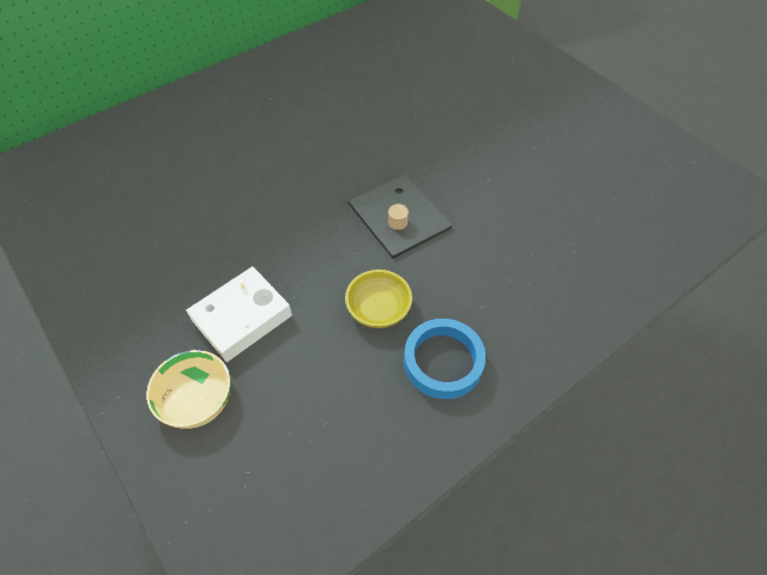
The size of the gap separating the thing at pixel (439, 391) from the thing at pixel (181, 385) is 21 centimetres.
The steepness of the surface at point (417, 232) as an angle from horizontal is 0°.
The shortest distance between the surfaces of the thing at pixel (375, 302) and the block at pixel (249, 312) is 7 centimetres.
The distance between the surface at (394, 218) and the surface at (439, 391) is 26 centimetres.
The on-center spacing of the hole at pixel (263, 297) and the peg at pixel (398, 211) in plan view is 23 centimetres.
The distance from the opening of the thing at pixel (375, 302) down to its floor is 2 centimetres.
